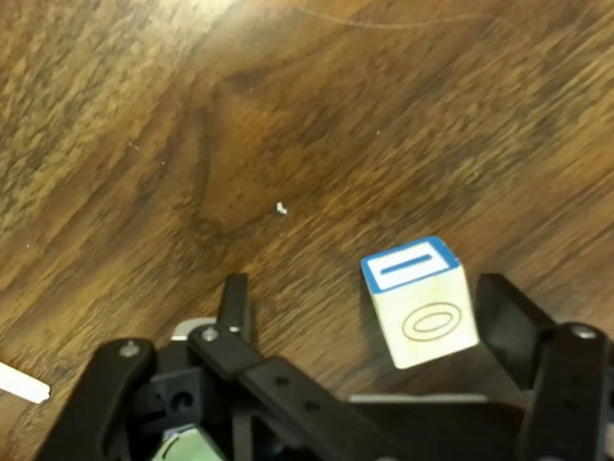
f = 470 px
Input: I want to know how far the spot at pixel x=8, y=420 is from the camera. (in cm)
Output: 18.8 centimeters
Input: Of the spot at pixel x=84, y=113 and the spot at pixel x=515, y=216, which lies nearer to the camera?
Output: the spot at pixel x=84, y=113
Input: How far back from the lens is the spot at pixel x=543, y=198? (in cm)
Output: 17.5 centimeters
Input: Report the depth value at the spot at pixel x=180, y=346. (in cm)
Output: 11.8 centimeters
